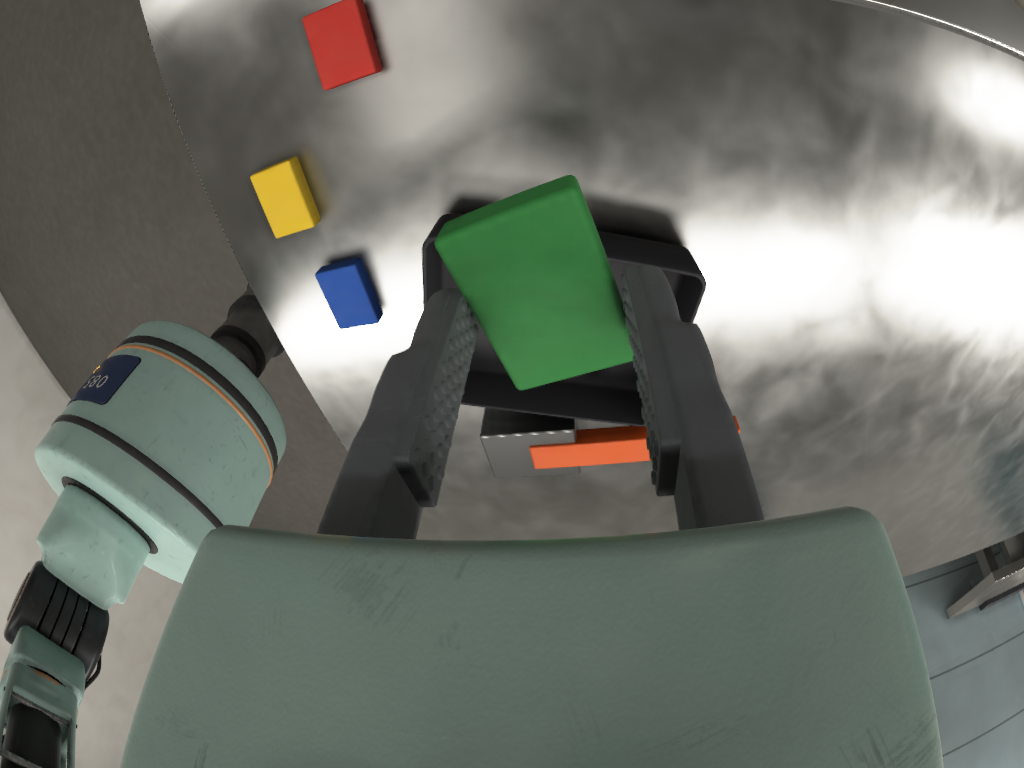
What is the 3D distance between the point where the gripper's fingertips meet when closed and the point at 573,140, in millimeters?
174

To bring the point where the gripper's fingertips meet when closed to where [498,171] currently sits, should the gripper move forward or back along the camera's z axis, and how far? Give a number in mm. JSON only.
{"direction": "forward", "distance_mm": 140}

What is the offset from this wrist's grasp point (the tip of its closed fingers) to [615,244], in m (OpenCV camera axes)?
(0.055, -0.058, 0.143)

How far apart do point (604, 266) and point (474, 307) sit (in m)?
0.04

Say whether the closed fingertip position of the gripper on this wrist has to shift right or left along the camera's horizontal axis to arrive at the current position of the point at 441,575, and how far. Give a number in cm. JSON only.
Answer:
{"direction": "left", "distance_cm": 1.8}

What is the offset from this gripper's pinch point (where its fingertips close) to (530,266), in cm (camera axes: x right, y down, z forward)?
(-0.6, 0.2, -2.2)

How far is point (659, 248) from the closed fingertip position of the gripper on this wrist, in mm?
181

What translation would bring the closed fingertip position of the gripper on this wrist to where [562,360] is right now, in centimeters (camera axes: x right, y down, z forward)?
(0.4, 2.4, -0.3)

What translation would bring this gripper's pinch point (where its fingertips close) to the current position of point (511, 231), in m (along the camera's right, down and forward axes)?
(-0.011, -0.005, -0.028)

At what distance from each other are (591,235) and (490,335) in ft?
0.13

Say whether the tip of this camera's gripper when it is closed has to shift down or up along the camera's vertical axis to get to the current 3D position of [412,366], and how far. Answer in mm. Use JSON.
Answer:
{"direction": "down", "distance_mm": 27}

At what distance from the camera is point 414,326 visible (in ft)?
1.19

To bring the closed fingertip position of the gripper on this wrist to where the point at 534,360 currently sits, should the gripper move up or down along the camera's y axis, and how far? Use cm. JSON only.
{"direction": "down", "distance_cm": 2.4}

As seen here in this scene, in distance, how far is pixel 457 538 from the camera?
1.947 feet

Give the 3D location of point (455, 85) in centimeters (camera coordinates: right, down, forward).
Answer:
(-3.5, -18.3, 23.4)

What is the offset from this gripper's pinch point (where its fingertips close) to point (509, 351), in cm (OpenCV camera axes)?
(-1.1, 2.2, -0.4)

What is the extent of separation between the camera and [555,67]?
22.2cm

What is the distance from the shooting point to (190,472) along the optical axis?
43.9 cm

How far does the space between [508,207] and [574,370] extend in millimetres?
51

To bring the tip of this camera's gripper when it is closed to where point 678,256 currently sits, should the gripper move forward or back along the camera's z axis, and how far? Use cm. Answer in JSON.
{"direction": "forward", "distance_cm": 14.3}
